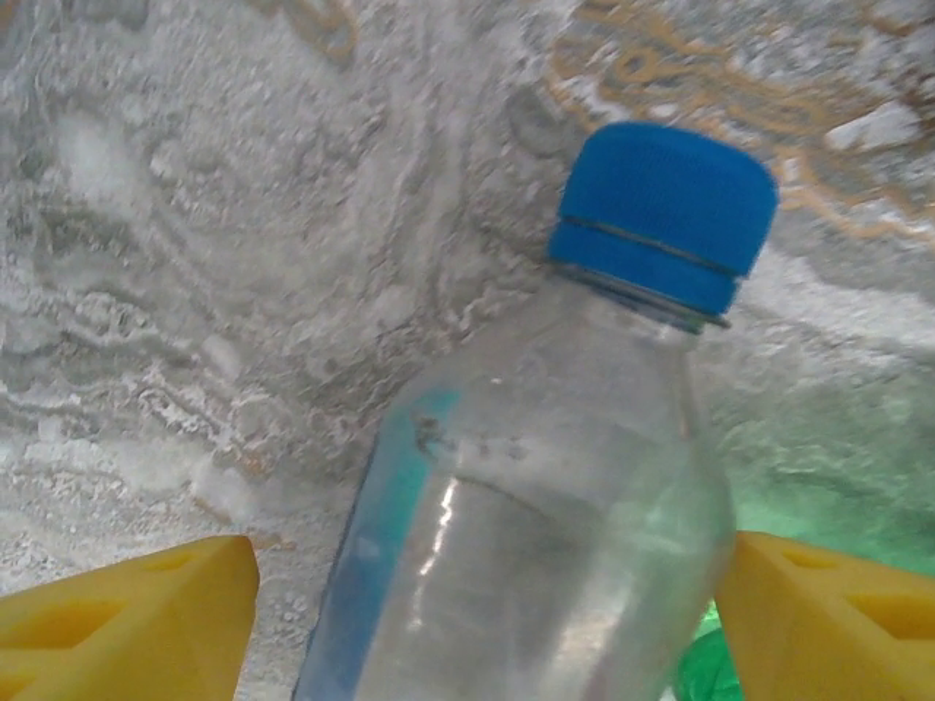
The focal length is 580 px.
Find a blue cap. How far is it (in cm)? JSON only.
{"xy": [666, 211], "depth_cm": 8.4}
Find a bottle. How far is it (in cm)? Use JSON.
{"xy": [536, 544], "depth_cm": 7.8}
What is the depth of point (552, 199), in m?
0.12
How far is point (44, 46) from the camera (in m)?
0.12
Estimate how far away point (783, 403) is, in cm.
12.3
